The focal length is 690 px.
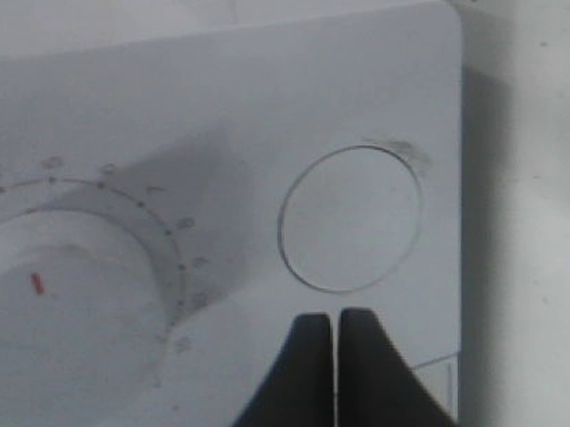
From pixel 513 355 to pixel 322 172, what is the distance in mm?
83

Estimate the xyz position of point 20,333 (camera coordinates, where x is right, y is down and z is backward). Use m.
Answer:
(-0.044, 0.020, -0.119)

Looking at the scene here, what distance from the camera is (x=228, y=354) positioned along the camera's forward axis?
6.10 inches

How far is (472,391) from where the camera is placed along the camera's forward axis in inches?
8.40

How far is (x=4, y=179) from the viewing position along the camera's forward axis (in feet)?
0.407

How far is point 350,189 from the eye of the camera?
14.9 centimetres

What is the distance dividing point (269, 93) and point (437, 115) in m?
0.040

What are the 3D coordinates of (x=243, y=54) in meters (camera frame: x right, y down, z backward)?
(-0.008, -0.030, -0.131)

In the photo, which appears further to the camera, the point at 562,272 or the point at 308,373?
the point at 562,272

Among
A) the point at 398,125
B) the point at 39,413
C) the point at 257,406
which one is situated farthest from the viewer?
the point at 398,125

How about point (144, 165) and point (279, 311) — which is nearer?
point (144, 165)

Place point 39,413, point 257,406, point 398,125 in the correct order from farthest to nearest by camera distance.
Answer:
point 398,125 > point 39,413 > point 257,406

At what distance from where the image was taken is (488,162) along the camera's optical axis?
6.99 inches

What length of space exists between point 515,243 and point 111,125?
0.343ft

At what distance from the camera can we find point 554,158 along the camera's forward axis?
153 mm

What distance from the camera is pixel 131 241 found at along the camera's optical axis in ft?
0.429

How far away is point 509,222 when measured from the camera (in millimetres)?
175

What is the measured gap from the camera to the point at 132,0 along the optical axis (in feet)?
0.526

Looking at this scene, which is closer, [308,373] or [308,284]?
[308,373]

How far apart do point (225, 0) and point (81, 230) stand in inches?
2.49

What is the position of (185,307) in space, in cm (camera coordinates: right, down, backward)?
(-2.1, 1.9, -14.6)

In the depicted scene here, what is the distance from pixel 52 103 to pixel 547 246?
0.113 m

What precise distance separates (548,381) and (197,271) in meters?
0.095
